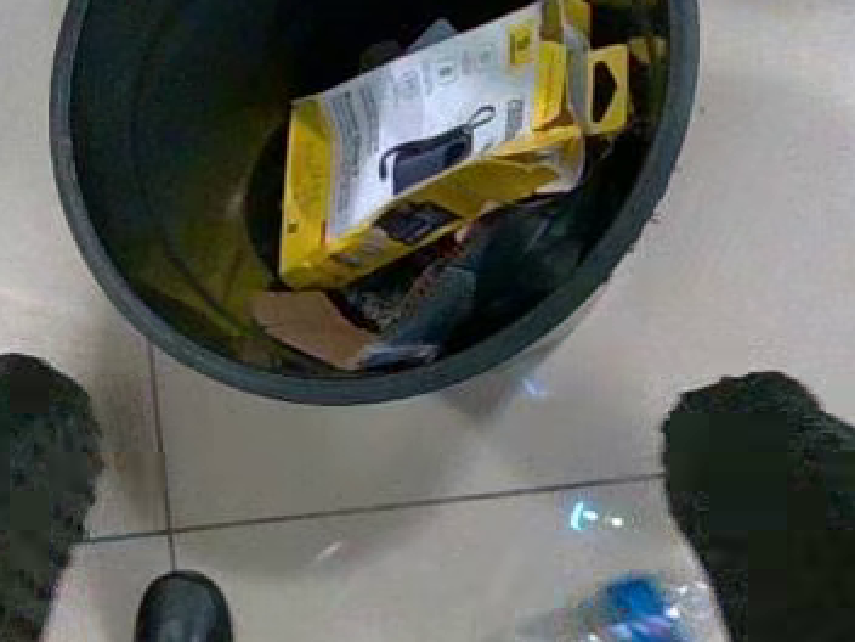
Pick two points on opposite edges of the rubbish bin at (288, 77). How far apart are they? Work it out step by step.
Real size: about 25.1 cm
Opposite edges: (54, 77), (693, 77)
Apparent size = 693 - 54 = 639 px
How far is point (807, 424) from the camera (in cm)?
8.2
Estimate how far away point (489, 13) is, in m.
0.520
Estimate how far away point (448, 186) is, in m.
0.443
